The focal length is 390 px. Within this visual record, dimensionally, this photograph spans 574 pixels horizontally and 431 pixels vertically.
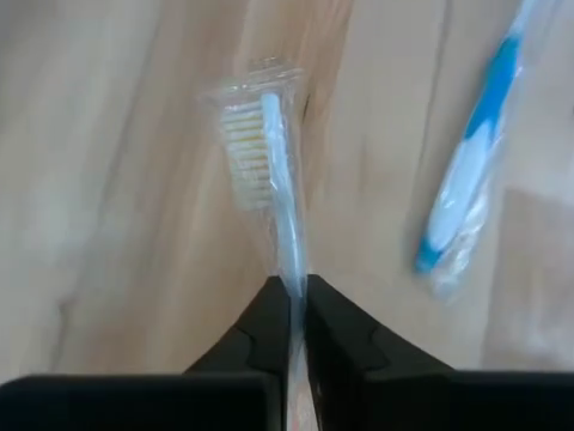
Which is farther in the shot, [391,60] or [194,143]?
[391,60]

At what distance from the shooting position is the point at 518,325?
0.17m

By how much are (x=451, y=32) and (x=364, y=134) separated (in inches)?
2.72

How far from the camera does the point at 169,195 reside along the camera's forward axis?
5.61 inches

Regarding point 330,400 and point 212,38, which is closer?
point 330,400

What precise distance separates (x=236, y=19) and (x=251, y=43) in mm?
12

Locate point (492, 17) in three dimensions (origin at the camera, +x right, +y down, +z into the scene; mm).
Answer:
(97, -94, 191)

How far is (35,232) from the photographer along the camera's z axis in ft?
0.42

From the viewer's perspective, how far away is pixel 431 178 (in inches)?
6.73

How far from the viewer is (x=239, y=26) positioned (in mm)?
158

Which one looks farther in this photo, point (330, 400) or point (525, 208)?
point (525, 208)

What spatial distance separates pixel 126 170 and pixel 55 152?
0.084 ft

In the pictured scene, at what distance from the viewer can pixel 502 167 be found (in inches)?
7.12

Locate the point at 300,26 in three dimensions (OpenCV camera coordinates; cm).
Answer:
(0.6, -8.0, 16.5)

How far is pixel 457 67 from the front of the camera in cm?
18.2

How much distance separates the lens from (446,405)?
0.126ft
